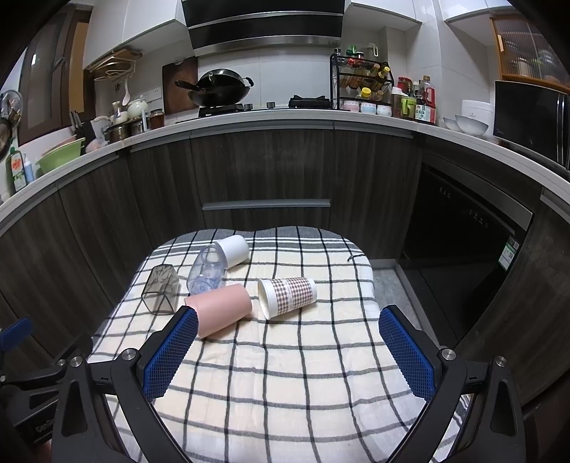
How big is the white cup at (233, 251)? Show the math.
True size: about 6.3 cm
Edge pixels: (227, 237), (239, 263)
Size in the image = sqrt((239 - 227)^2 + (263 - 237)^2) = 29 px
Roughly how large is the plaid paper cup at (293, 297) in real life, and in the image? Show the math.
True size: about 10.5 cm
Edge pixels: (259, 299), (316, 296)
Size in the image = sqrt((316 - 259)^2 + (299 - 296)^2) = 57 px
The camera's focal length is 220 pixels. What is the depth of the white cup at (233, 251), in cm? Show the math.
Distance = focal length * true size / size in the image = 220 * 6.3 / 29 = 47.8 cm
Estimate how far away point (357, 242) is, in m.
1.045
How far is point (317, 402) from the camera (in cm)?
24.0
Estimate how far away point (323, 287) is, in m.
0.431
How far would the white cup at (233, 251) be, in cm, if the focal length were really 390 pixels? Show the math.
Distance = focal length * true size / size in the image = 390 * 6.3 / 29 = 84.7 cm
